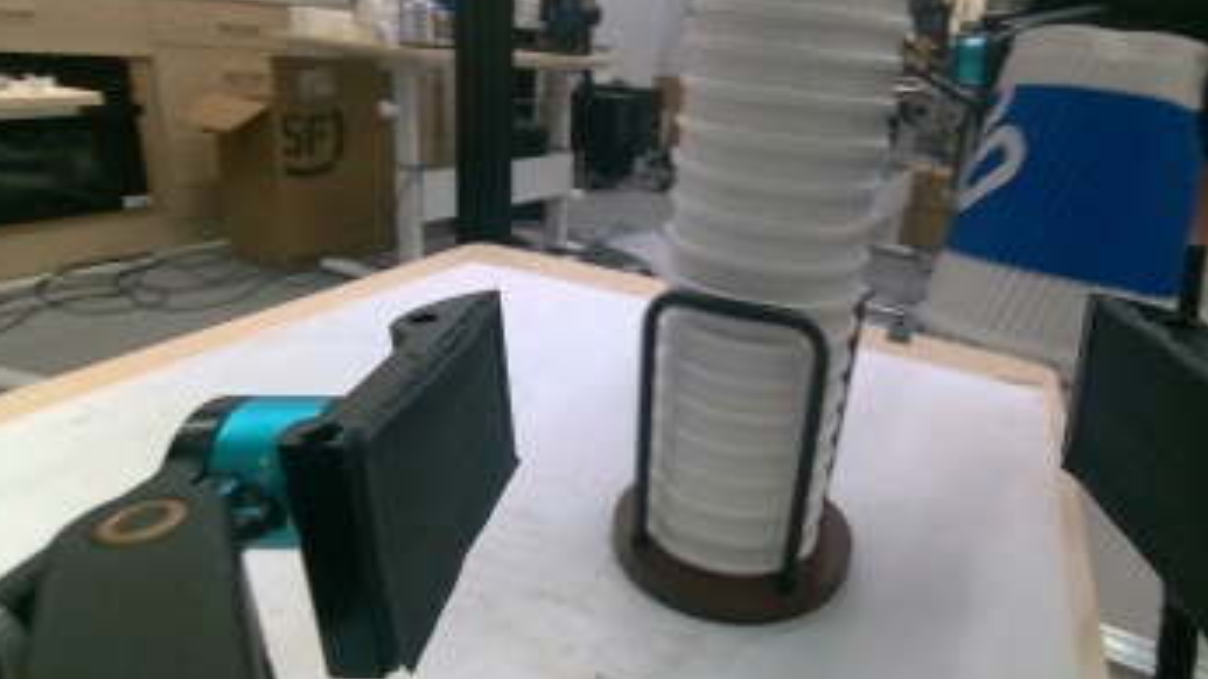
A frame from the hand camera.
Left/right direction to push the blue-and-white ribbed paper cup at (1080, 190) to the cardboard box at (306, 145): left.
the cardboard box at (306, 145) is the destination; in depth from the camera, the blue-and-white ribbed paper cup goes farther
